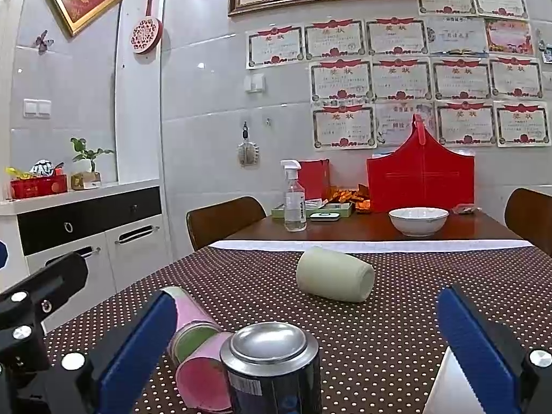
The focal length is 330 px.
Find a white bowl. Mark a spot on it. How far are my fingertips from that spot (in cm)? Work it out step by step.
Where the fingertips would meet: pixel (310, 289), depth ≈ 12.9 cm
White bowl: pixel (417, 222), depth ≈ 83.1 cm
Forward = object depth - fingertip depth = 83.1 - 12.9 = 70.2 cm
Right of the fingertips ≈ 28.4 cm
Down from the fingertips ≈ 2.6 cm
Total distance = √(forward² + right² + down²) = √(70.2² + 28.4² + 2.6²) = 75.8 cm
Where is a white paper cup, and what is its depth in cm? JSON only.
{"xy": [454, 398], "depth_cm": 19.6}
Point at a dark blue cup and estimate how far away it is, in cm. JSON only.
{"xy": [276, 395], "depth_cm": 17.5}
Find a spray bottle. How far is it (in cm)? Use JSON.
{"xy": [295, 199], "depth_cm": 102.2}
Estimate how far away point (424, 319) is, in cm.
42.2
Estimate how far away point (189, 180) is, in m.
1.652
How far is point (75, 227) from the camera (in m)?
1.100
